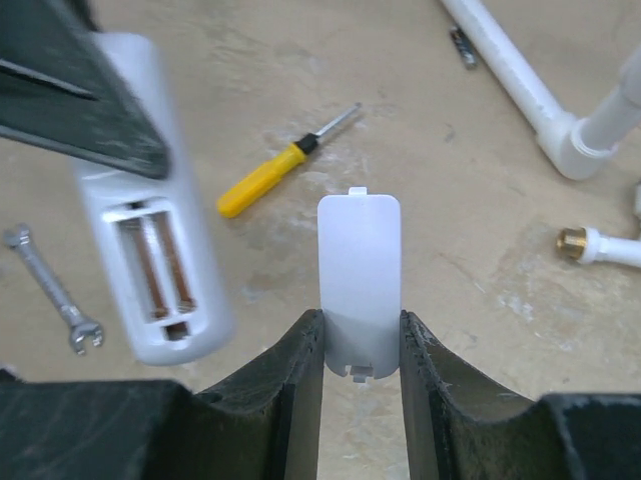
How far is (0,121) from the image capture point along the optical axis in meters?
0.161

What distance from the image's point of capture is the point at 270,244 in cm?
35.4

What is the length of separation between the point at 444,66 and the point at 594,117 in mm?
148

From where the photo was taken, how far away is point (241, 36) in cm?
41.6

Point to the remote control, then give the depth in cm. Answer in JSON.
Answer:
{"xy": [152, 262], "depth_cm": 18.8}

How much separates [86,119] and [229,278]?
0.649 feet

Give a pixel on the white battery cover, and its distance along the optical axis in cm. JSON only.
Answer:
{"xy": [360, 271], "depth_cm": 13.8}

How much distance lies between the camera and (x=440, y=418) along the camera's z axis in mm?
64

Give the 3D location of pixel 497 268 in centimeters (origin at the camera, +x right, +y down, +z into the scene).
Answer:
(13.4, 2.2, 31.7)

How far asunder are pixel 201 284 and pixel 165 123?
0.223ft

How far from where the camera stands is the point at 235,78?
40.3cm

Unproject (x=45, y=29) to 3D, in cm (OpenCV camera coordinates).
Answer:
(-9.5, -7.4, 16.3)

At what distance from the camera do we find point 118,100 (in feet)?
0.558

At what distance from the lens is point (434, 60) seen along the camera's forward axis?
0.375 metres

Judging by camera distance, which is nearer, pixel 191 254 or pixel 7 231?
pixel 191 254

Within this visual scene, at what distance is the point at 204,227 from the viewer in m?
0.199

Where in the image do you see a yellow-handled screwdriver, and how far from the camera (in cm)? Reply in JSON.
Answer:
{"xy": [271, 173], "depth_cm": 35.4}

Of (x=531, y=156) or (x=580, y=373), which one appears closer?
(x=580, y=373)

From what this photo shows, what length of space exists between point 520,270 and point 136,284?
0.850 ft

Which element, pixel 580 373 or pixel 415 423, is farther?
pixel 580 373
